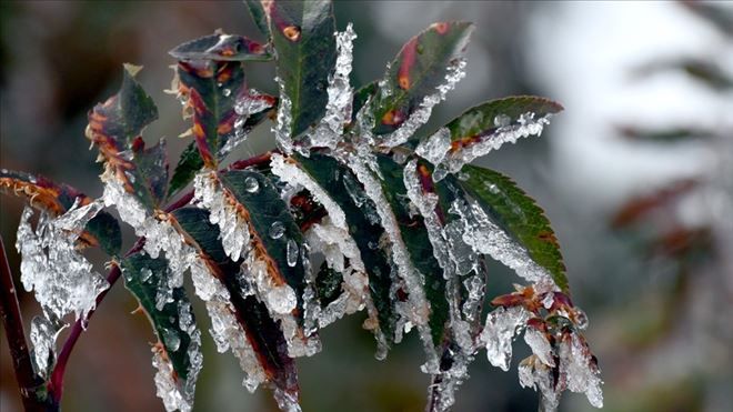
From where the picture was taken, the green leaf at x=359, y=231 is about 28.4 cm away.
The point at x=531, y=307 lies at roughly 28.4 cm from the camera.
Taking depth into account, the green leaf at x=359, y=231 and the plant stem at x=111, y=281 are 4.7 cm apart.
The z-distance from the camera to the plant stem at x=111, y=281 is 28.6 cm.
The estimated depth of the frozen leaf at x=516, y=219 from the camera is 28.8 cm.
